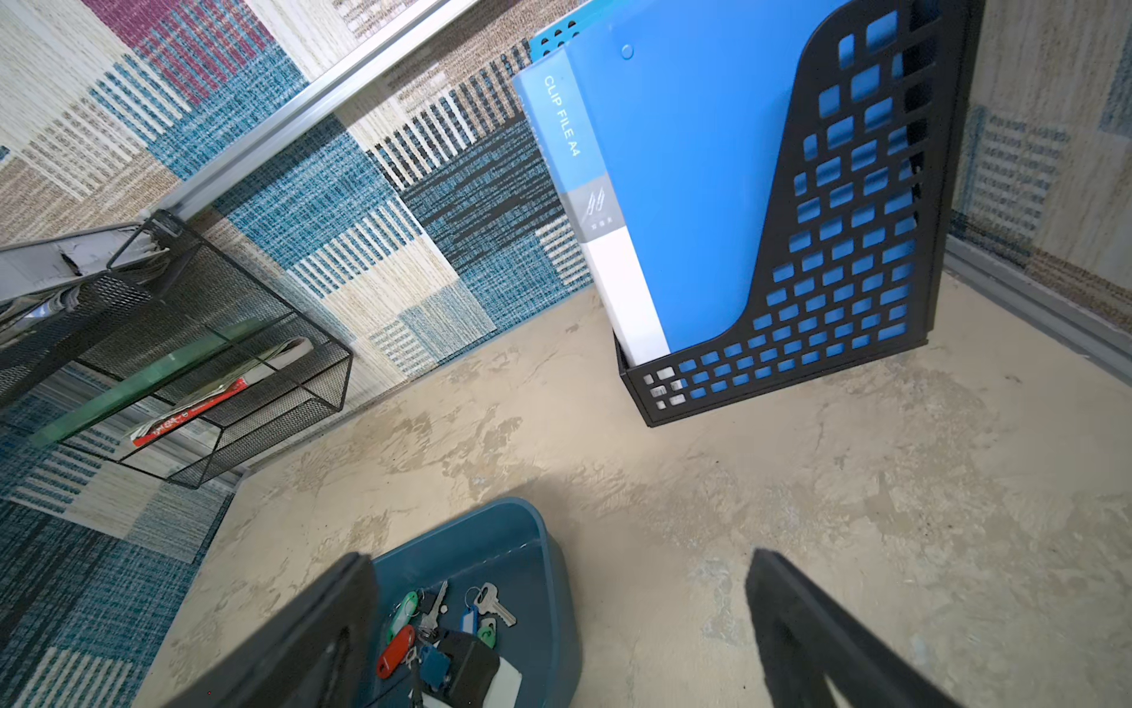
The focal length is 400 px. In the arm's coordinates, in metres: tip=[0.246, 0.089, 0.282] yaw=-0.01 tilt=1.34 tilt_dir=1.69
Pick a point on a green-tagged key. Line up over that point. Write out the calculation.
Green-tagged key: pixel (489, 623)
Going straight down, the gripper lands: below the image
Error right in the image ≈ -0.212 m
Error up in the image ≈ 0.084 m
Image right, in the arm's axes = (cos(yaw), sin(yaw)) = (cos(-0.01), sin(-0.01)) = (1.000, -0.010)
Image up, in the arm's axes = (-sin(yaw), cos(yaw)) = (0.010, 1.000)
Move = error right * image right + error up * image up = -0.212 * (1.000, -0.010) + 0.084 * (0.010, 1.000) = (-0.211, 0.086) m
New position = tip + move = (0.246, 0.089) + (-0.211, 0.086) = (0.035, 0.175) m
Distance to move = sqrt((-0.211)^2 + 0.086^2) = 0.228 m
Already lined up (within 0.02 m)? 0.228 >= 0.02, so no
